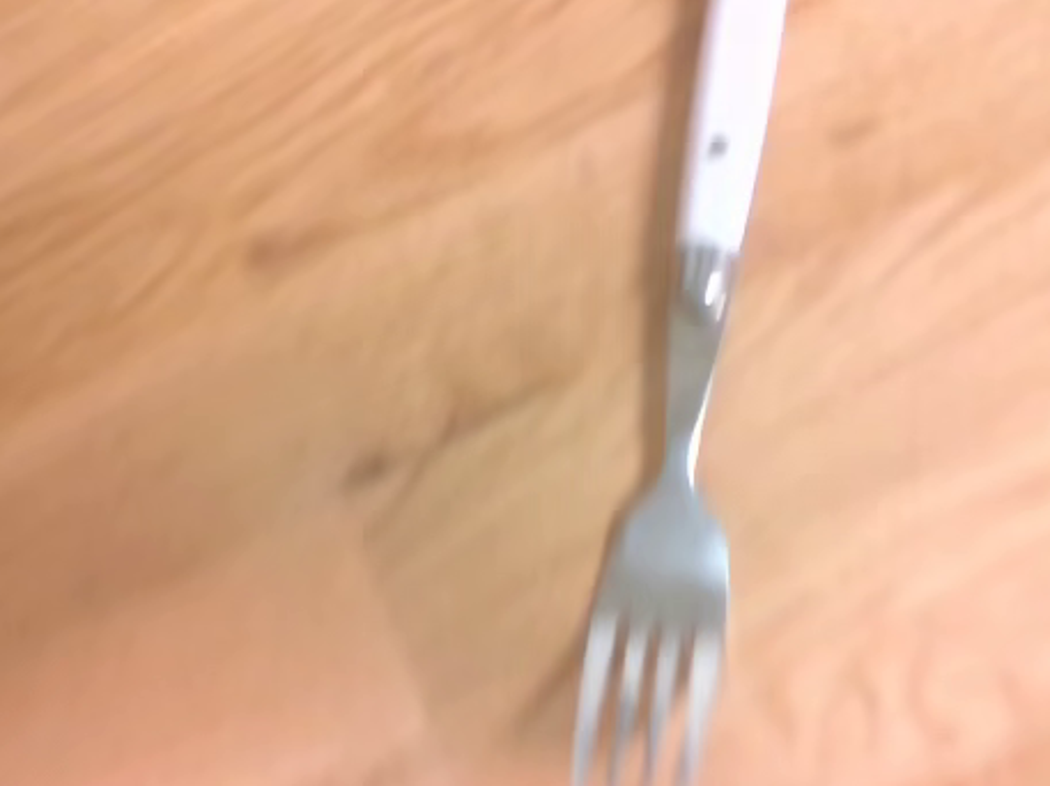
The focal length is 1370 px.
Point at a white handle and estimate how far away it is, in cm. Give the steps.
Location: (743, 31)
Endpoints: (699, 79), (774, 90)
Apparent size = √((774 − 699)² + (90 − 79)²) = 76 px
Real size ≈ 1.6 cm
Distance from the camera = focal length × real size ÷ apparent size = 1370 × 1.6 ÷ 76 = 28.8 cm
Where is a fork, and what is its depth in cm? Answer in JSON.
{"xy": [660, 605], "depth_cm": 27.8}
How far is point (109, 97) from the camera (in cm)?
32.5
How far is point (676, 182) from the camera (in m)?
0.298
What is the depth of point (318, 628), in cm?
29.0
